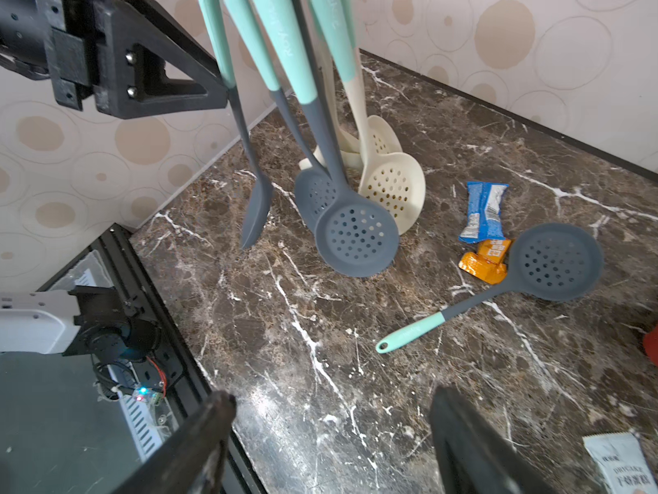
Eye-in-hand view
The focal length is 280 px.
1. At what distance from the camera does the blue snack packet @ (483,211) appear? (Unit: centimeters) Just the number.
43.7
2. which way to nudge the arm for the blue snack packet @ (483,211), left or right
right
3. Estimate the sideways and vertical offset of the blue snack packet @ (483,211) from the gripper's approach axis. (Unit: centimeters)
right: 23.3, then down: 6.3
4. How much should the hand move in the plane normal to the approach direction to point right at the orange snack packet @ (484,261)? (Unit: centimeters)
right: 22.7, then down: 12.0
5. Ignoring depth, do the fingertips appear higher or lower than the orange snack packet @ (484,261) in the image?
lower
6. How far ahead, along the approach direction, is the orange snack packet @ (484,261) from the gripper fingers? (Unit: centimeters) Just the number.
30.6
